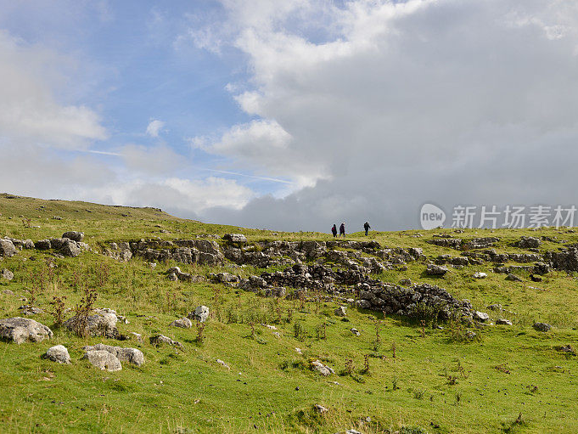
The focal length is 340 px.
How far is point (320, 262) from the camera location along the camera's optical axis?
4343 cm

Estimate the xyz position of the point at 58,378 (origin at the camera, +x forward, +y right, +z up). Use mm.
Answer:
(10132, -7179, -5021)

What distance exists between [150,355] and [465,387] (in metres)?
15.5

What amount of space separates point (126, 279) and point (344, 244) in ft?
95.7

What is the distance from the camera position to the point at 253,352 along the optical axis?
17.8 m

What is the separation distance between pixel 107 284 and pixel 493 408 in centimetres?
2869

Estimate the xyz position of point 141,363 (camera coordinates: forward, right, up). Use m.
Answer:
(12.57, -5.62, -5.59)

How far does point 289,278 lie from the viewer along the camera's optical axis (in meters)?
39.4

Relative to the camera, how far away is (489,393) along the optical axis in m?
17.2

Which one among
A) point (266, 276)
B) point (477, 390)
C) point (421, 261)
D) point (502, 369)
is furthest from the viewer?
point (421, 261)

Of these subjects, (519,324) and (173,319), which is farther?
(519,324)

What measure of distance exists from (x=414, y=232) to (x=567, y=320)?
3733cm

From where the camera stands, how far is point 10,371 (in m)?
9.68

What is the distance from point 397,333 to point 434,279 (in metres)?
17.0

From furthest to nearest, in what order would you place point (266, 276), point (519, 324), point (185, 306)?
point (266, 276) > point (519, 324) > point (185, 306)

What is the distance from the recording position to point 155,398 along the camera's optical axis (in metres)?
10.5

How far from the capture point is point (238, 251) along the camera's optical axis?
4392 centimetres

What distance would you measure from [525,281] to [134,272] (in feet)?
155

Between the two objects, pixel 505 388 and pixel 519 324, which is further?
pixel 519 324

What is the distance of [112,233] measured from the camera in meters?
42.7

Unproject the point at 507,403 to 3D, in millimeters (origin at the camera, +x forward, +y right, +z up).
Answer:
(16049, 9894, -8459)

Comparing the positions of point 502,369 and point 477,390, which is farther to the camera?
point 502,369

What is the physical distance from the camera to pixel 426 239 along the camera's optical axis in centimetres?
6006
